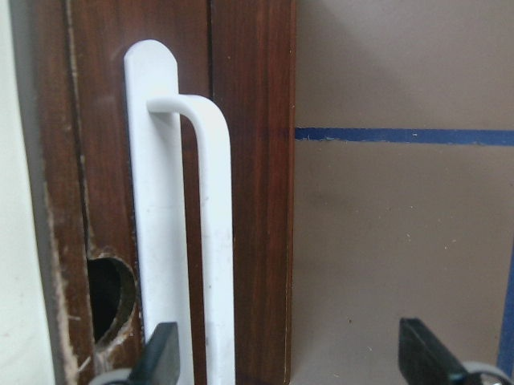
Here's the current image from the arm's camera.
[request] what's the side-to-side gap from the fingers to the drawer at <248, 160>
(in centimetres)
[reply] 1.9 cm to the left
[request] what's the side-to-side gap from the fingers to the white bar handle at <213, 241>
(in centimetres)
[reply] 3.0 cm to the left
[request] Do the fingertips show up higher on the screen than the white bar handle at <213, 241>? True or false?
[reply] false
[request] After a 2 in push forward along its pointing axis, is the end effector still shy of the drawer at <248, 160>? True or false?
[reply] true
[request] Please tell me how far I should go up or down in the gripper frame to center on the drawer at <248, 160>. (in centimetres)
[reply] 7.1 cm up
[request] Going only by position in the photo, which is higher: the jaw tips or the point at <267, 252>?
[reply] the point at <267, 252>
